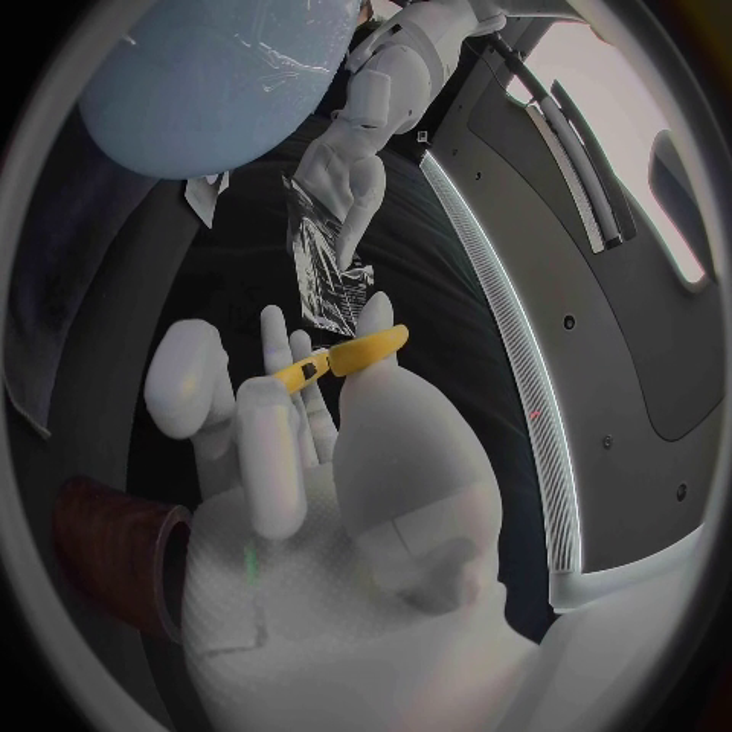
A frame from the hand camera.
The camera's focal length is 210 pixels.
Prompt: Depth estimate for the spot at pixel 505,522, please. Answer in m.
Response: about 0.724 m

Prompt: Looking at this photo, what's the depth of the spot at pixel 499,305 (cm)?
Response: about 131.0 cm

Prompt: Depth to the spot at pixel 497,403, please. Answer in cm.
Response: about 102.6 cm

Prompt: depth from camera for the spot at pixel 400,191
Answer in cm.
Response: about 141.5 cm

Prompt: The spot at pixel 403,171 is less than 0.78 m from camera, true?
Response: no

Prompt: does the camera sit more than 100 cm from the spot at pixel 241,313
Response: no

